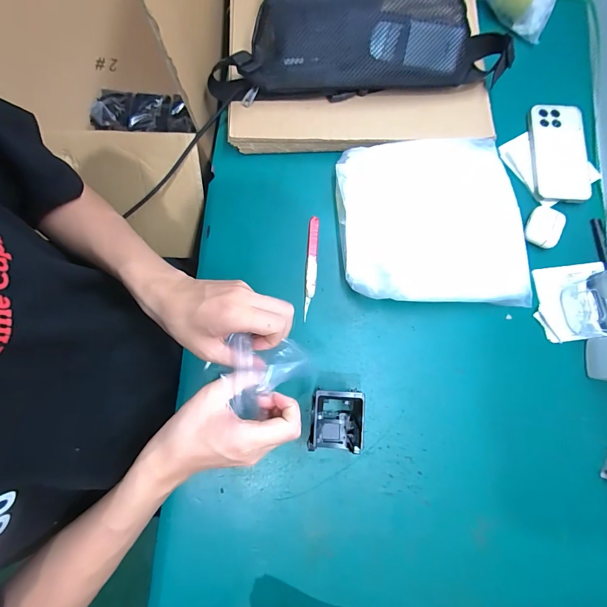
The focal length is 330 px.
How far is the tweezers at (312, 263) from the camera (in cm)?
46.5
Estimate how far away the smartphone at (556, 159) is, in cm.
49.4
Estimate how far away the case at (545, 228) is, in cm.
47.2
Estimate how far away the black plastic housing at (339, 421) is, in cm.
39.5
